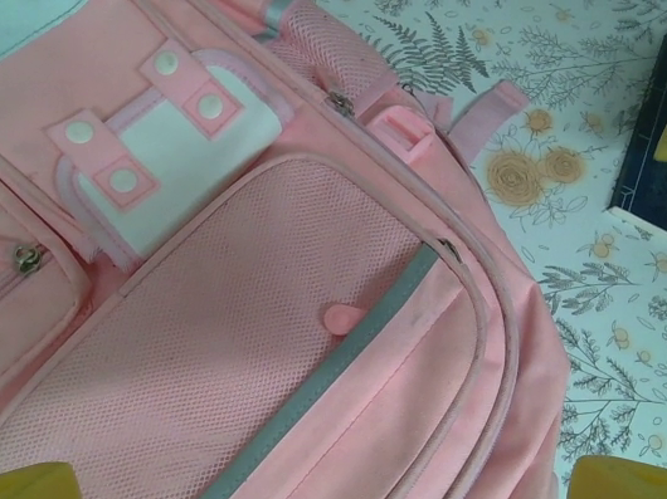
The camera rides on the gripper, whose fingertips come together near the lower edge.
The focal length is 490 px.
Question: What do the fingertips have to move, sideways, up/down and forward/back, to reach the pink plastic buckle @ x=398, y=126? Answer in a sentence.
Answer: Your fingertips get to the pink plastic buckle @ x=398, y=126 if you move the hand 4.3 centimetres to the right, 4.2 centimetres up and 21.3 centimetres forward.

Question: Hey, is the hand aimed at the green trim strip @ x=313, y=389 to within about 2 centimetres? Answer yes or no.
Answer: no

Question: How far apart sideways are the gripper tips and the bag @ x=215, y=275, and in what direction? Answer in a sentence.
Answer: The off-center distance of the bag @ x=215, y=275 from the gripper centerline is 4.7 centimetres to the left.

